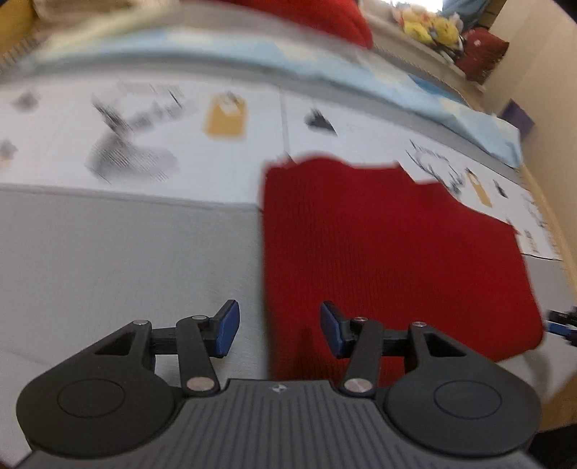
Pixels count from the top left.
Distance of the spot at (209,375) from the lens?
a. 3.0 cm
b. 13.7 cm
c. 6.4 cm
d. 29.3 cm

c

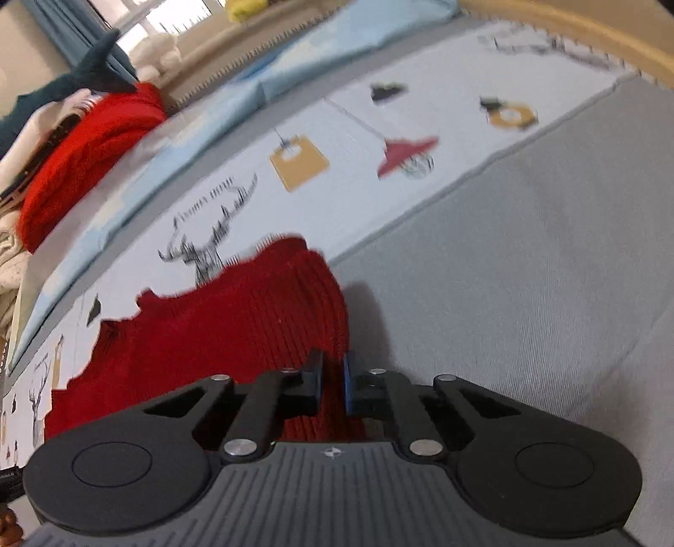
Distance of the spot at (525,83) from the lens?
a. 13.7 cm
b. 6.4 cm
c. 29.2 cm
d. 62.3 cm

c

